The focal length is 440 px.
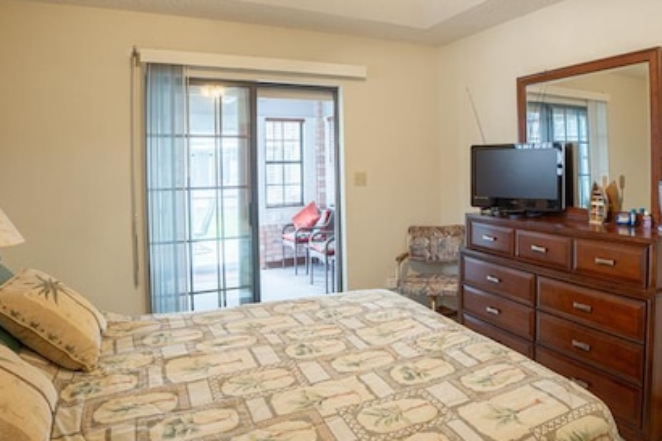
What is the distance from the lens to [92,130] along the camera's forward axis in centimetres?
326

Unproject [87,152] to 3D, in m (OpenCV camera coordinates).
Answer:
(-1.66, -0.49, 3.27)

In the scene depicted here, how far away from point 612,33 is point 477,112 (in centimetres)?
133

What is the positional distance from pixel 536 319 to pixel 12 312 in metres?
2.49

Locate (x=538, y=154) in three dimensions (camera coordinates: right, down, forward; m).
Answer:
(1.42, -0.45, 2.83)

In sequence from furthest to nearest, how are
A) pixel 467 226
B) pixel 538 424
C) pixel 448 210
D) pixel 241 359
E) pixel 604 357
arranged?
pixel 448 210
pixel 467 226
pixel 604 357
pixel 241 359
pixel 538 424

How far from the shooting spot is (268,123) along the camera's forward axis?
19.1 ft

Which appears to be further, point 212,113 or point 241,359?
point 212,113

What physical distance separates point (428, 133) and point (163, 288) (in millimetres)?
2595

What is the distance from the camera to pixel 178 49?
3.31m

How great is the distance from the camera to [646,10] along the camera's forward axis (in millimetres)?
2281

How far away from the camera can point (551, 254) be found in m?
2.50

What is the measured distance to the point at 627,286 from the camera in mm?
2098

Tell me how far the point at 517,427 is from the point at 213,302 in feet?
9.63

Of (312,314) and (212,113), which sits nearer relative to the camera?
(312,314)

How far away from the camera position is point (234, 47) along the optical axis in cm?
343

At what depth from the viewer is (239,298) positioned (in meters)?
3.84

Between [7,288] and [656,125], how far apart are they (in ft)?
10.1

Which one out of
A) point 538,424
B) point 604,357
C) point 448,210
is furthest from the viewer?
point 448,210

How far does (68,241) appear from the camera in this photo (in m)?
3.31

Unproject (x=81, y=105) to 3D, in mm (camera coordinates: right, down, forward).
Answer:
(-1696, -810, 3220)

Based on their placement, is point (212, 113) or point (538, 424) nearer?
point (538, 424)

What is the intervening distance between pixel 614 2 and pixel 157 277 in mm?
3607
